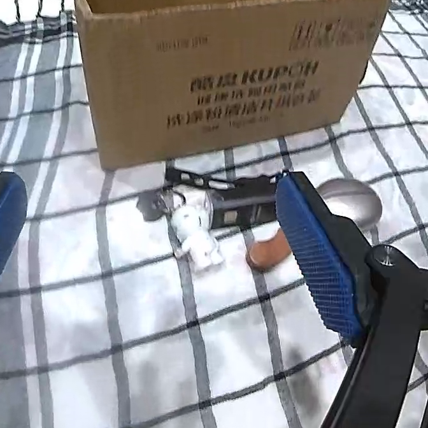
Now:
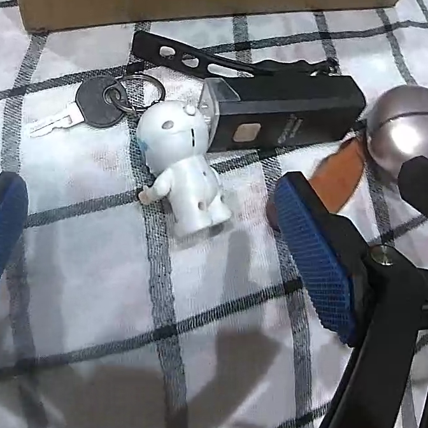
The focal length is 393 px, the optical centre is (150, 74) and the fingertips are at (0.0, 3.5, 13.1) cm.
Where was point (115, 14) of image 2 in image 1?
[155, 157]
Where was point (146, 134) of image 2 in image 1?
[175, 222]
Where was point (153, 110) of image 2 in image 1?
[179, 209]
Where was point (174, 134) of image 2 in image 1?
[189, 220]
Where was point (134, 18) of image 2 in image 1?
[165, 158]
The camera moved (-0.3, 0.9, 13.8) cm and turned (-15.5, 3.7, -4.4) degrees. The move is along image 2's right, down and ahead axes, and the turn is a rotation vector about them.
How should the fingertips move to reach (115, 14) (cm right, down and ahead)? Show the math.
In image 1: (155, 157)
Lens distortion: too large to triangulate
Depth ≈ 18.1 cm
Right of the camera = (x − centre x) × depth ÷ focal length = (115 − 150) × 18.1 ÷ 393 = -1.6 cm
Down from the camera = (y − centre y) × depth ÷ focal length = (14 − 74) × 18.1 ÷ 393 = -2.8 cm
Offset = (right, down, depth) − fingertips = (-1.6, -2.8, 18.1) − (0.0, 3.5, 13.1) = (-1.6, -6.3, 5.0) cm
If I closed now, would that point be between the fingertips? no
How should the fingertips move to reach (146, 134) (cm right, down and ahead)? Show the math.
In image 1: (175, 222)
Lens distortion: too large to triangulate
Depth ≈ 13.9 cm
Right of the camera = (x − centre x) × depth ÷ focal length = (146 − 150) × 13.9 ÷ 393 = -0.1 cm
Down from the camera = (y − centre y) × depth ÷ focal length = (134 − 74) × 13.9 ÷ 393 = 2.1 cm
Offset = (right, down, depth) − fingertips = (-0.1, 2.1, 13.9) − (0.0, 3.5, 13.1) = (-0.1, -1.4, 0.8) cm
If I closed now, would that point be between the fingertips? maybe
